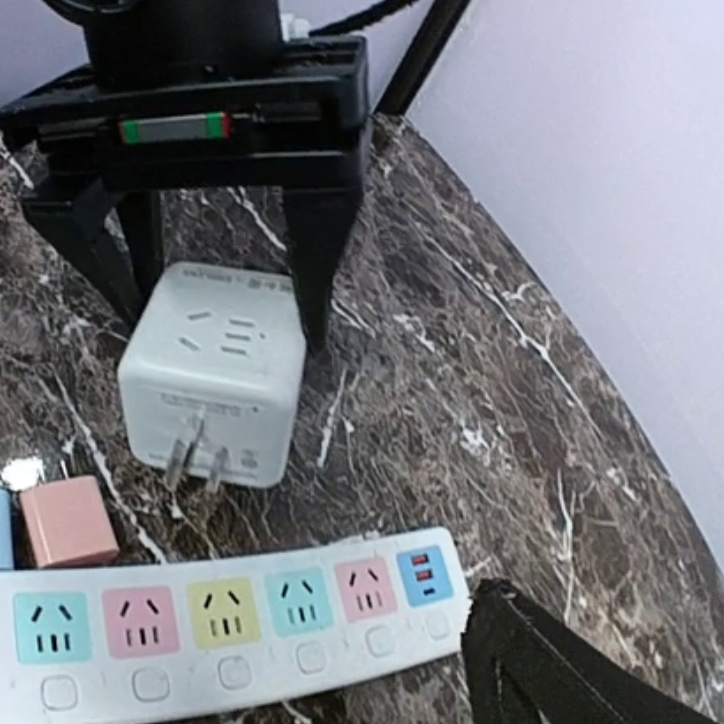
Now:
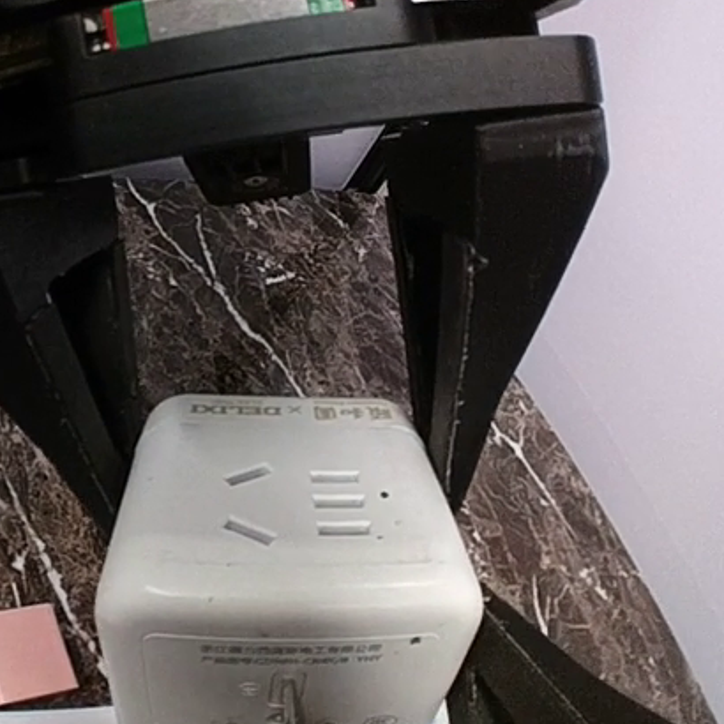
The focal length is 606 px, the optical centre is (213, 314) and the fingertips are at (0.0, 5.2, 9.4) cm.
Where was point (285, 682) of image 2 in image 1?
[198, 419]
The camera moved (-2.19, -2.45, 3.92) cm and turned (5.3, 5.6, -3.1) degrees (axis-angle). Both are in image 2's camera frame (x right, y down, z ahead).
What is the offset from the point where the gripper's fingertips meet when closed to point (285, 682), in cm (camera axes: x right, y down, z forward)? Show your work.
In image 1: (198, 419)
Lens distortion: too large to triangulate
Estimated depth ≈ 7.8 cm
Right of the camera ≈ 1.1 cm
Down from the camera ≈ 5.4 cm
Offset = (right, down, depth) - fingertips = (1.1, 5.4, 7.8) - (0.0, 5.2, 9.4) = (1.1, 0.2, -1.6) cm
Between the fingers? yes
